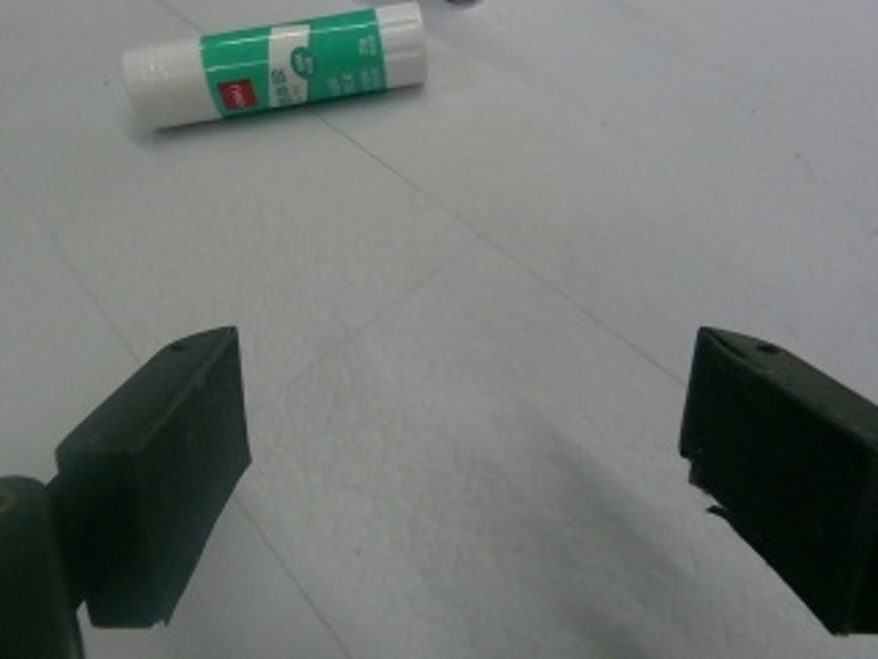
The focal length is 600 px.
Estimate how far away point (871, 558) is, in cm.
6.5
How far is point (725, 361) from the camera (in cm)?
8.6
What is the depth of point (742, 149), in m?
0.180
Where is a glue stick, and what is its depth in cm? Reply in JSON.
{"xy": [229, 75], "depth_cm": 18.8}
